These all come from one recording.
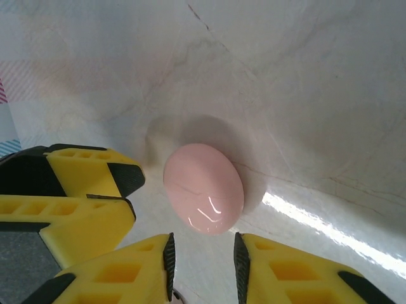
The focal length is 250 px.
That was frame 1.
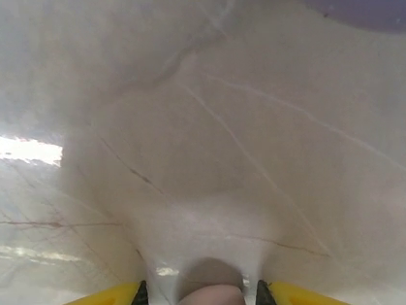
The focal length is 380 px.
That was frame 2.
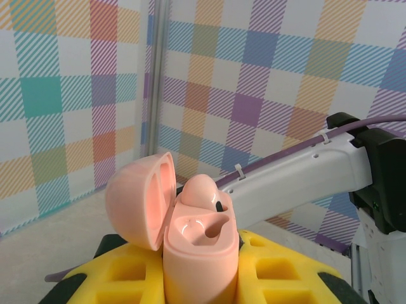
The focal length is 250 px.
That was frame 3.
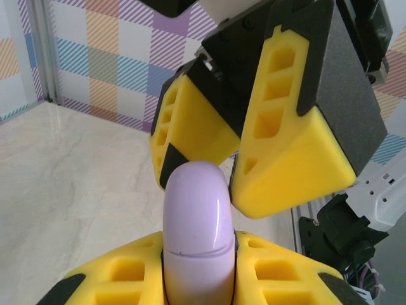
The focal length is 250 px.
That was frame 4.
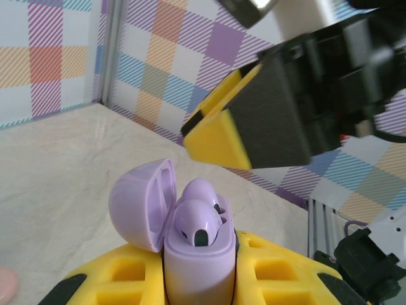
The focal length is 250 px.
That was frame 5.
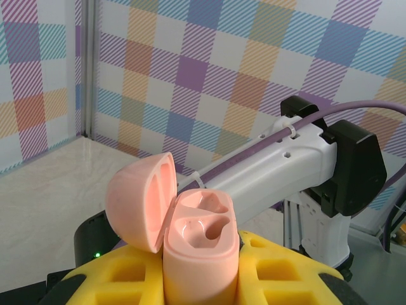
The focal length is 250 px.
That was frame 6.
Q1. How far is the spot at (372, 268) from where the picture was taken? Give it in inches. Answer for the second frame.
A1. I'd say 3.6 in.

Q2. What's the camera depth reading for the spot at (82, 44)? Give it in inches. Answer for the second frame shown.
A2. Around 2.5 in.

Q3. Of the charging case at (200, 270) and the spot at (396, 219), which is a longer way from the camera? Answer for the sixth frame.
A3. The spot at (396, 219) is deeper.

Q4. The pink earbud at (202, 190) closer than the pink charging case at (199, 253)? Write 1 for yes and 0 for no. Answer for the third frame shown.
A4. 0

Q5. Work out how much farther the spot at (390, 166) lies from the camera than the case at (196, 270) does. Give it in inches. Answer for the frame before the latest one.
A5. That's about 21.9 in.

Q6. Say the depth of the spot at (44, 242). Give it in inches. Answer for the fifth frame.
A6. Depth: 14.5 in.

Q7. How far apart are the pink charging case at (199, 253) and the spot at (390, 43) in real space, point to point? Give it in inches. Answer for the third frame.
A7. It comes to 28.0 in.

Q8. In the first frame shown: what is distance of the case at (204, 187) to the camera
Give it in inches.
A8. 4.6 in, roughly.

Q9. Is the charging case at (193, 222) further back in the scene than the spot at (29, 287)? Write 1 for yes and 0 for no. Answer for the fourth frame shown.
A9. 0

